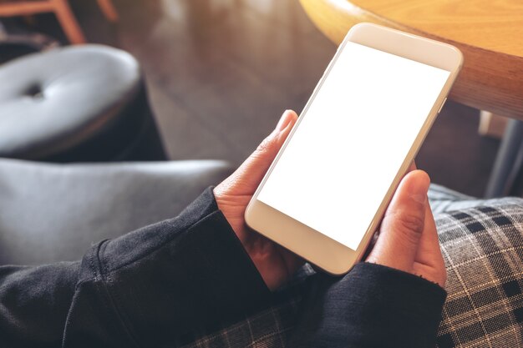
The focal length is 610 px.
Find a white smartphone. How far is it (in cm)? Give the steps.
Position in the image: (352, 143)
Edges: (290, 249), (418, 38)
Apparent span = sqrt((418 - 290)**2 + (249 - 38)**2) = 247 px
True span ~ 13.4 cm
Distance from the camera = focal length * true span / apparent span = 610 * 13.4 / 247 = 33.1 cm
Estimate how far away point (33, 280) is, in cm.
31.9
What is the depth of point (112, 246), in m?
0.32
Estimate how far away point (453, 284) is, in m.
0.30
